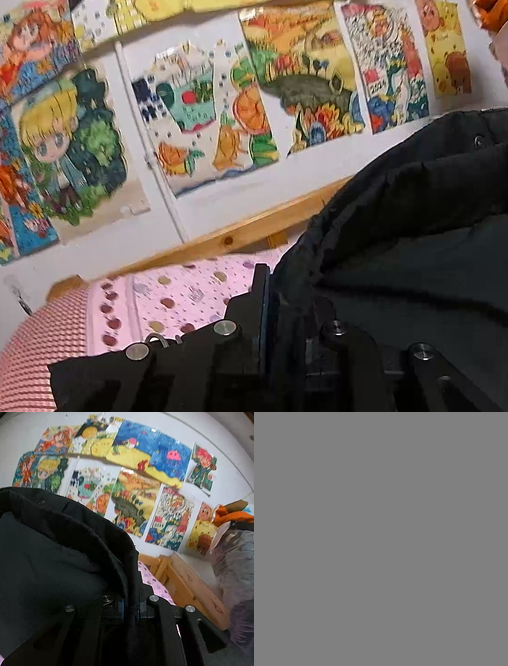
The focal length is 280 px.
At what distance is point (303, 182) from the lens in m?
0.699

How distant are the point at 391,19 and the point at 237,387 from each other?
35.42 inches

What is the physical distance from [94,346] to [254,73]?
1.935ft

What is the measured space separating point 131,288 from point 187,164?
1.044 ft

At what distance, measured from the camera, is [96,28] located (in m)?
0.445

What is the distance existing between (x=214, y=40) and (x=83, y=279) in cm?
64.0

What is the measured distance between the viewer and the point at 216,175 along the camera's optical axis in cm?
63.6

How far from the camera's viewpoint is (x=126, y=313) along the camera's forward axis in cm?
33.0

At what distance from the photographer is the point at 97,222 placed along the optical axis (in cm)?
59.0

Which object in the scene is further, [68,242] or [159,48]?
[68,242]

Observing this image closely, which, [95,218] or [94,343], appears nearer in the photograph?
[94,343]

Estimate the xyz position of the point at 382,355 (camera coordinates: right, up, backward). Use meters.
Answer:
(0.035, -0.042, -0.066)

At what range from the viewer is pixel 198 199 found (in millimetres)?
641

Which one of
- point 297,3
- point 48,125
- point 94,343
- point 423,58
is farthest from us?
point 423,58

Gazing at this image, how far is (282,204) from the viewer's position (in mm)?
646

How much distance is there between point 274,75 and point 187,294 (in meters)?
0.491

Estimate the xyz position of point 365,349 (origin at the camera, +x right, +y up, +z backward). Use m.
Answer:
(0.029, -0.039, -0.066)

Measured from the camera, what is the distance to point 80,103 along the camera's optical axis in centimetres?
50.4

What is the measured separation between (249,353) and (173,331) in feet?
0.990

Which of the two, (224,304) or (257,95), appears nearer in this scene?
(224,304)

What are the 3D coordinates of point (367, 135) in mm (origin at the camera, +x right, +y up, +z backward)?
(300, 190, -709)

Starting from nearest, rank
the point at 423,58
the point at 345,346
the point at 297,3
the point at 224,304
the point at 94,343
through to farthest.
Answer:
the point at 345,346
the point at 94,343
the point at 224,304
the point at 297,3
the point at 423,58

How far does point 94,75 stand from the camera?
49.4 centimetres
